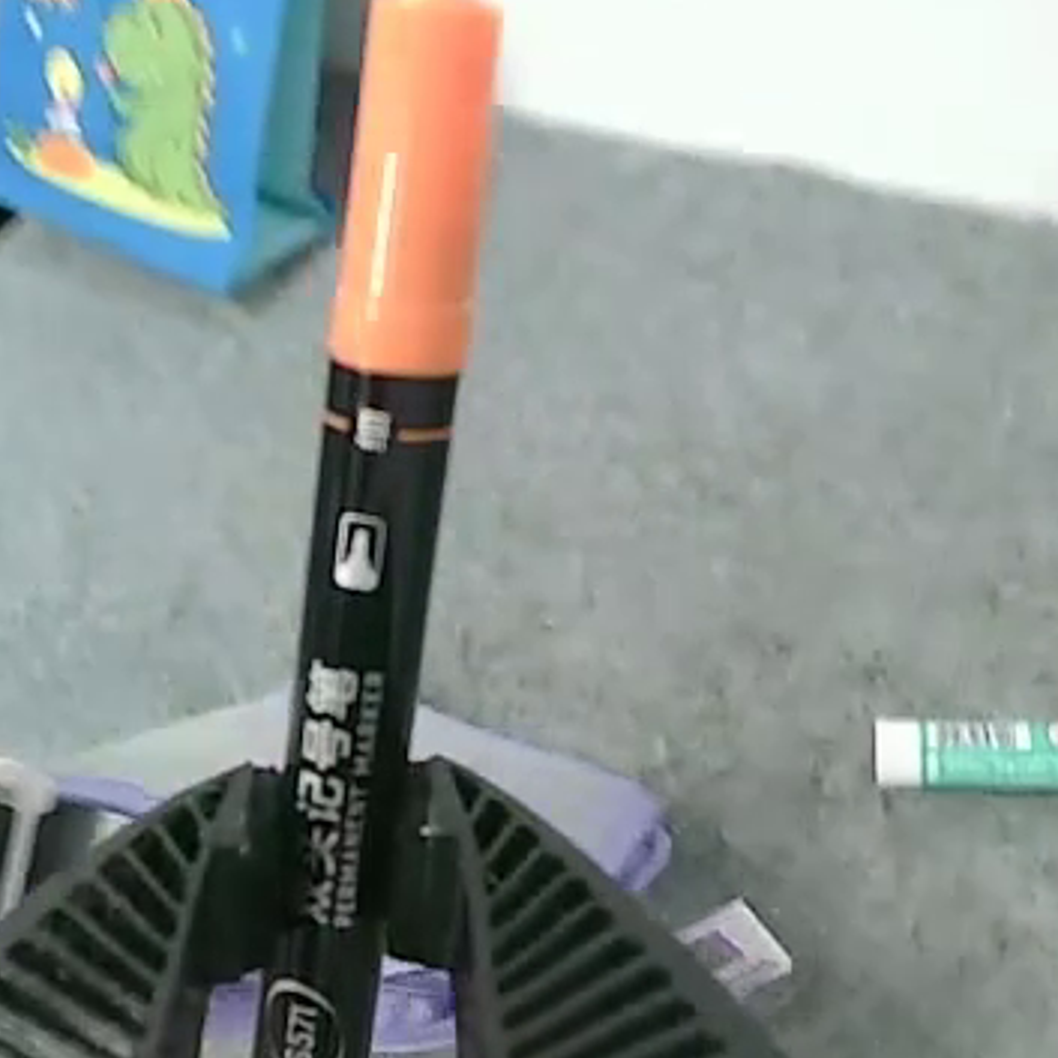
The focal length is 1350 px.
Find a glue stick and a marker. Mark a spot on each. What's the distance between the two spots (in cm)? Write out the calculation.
Glue stick: at (1029, 750), depth ≈ 41.2 cm
Marker: at (367, 555), depth ≈ 12.4 cm
Difference in the image plane ≈ 19.4 cm
Depth difference = 41.2 − 12.4 = 28.8 cm
Total distance = √(difference in the image plane² + depth difference²) = √(19.4² + 28.8²) = 34.7 cm
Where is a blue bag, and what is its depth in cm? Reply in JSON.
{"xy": [151, 46], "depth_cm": 65.1}
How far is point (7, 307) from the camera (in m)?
0.764
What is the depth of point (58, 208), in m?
0.735
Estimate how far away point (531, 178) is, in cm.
69.0
